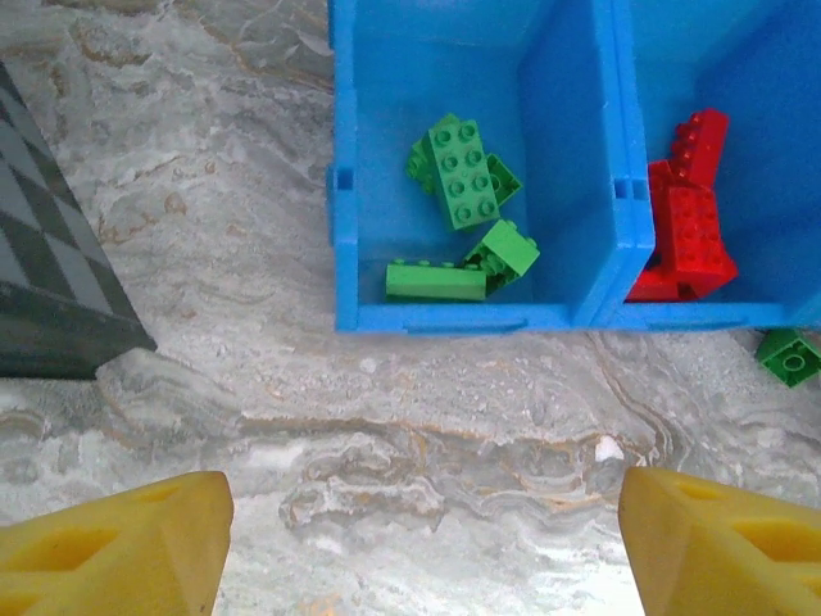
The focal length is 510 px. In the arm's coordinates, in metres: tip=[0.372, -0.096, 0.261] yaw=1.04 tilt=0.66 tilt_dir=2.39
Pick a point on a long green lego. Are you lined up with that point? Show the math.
Long green lego: at (423, 281)
Spot straight below the gripper: (362, 434)
Error right in the image ≈ 0.035 m
Error up in the image ≈ 0.095 m
Image right, in the arm's axes = (cos(yaw), sin(yaw)) = (cos(1.04), sin(1.04)) = (0.506, 0.862)
Image up, in the arm's axes = (-sin(yaw), cos(yaw)) = (-0.862, 0.506)
Move = error right × image right + error up × image up = 0.035 × (0.506, 0.862) + 0.095 × (-0.862, 0.506) = (-0.064, 0.078) m
New position = tip + move = (0.372, -0.096) + (-0.064, 0.078) = (0.308, -0.018) m
Length of the move = √((-0.064)² + 0.078²) = 0.101 m
Lined up (within 0.02 m)? 0.101 ≥ 0.02, so no
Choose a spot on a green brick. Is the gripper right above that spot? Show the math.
Green brick: at (506, 253)
Spot straight below the gripper: (362, 434)
Error right in the image ≈ 0.078 m
Error up in the image ≈ 0.105 m
Image right, in the arm's axes = (cos(yaw), sin(yaw)) = (cos(1.04), sin(1.04)) = (0.506, 0.862)
Image up, in the arm's axes = (-sin(yaw), cos(yaw)) = (-0.862, 0.506)
Move = error right × image right + error up × image up = 0.078 × (0.506, 0.862) + 0.105 × (-0.862, 0.506) = (-0.051, 0.120) m
New position = tip + move = (0.372, -0.096) + (-0.051, 0.120) = (0.321, 0.024) m
Length of the move = √((-0.051)² + 0.120²) = 0.130 m
Lined up (within 0.02 m)? 0.130 ≥ 0.02, so no
